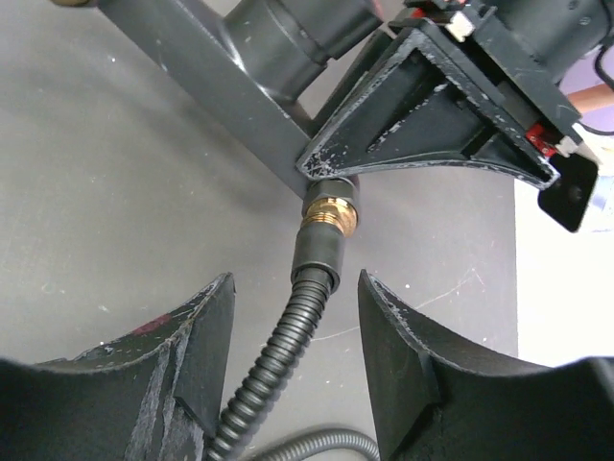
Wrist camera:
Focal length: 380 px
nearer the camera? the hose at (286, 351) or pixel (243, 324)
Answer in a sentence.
When the hose at (286, 351) and pixel (243, 324) are compared by distance to the camera, the closer is the hose at (286, 351).
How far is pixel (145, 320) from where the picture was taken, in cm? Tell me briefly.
The distance between the lens and pixel (145, 320) is 20.6 centimeters.
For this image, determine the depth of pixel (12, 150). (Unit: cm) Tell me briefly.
The z-distance from the camera to pixel (12, 150) is 17.4 centimeters.
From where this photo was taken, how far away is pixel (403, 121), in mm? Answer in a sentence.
Seen from the camera, pixel (403, 121) lies at a depth of 173 millimeters.
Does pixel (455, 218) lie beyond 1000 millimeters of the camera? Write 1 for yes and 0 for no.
0
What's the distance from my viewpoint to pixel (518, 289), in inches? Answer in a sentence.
From where the picture was taken, pixel (518, 289) is about 23.2 inches away.
